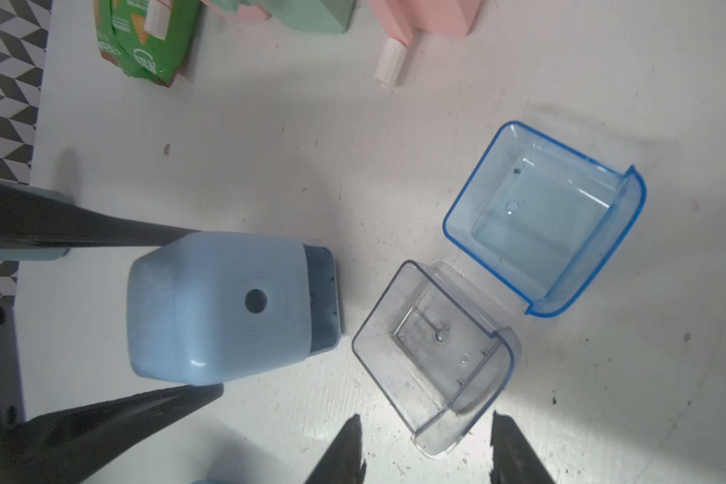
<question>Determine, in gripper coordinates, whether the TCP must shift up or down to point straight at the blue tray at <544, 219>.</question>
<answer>up</answer>
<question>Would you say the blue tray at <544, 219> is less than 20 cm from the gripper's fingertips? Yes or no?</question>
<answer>yes</answer>
